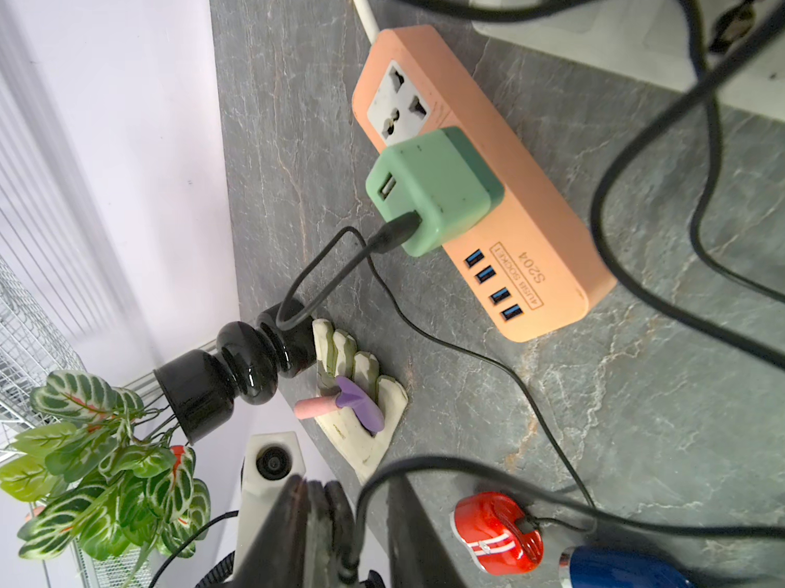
What left-right and up-down translation of the end effector aligns it with the white plastic power strip seen at [623, 34], leaving depth alone, in meters? Reply in plain English. -> 0.08 metres right and 0.11 metres up.
The plug seen at [433, 177], relative to the gripper: left side or right side? Reply in plain English. -> Right.
How far past the fingertips, in the pointing direction, is the white plastic power strip seen at [623, 34], in meters? Reply in plain English. -> 0.06 metres ahead.
Project the fingertip-to-plug seen at [433, 177] vector onto the approach axis: how long is it, in meters? Reply in plain English. -> About 0.08 metres.
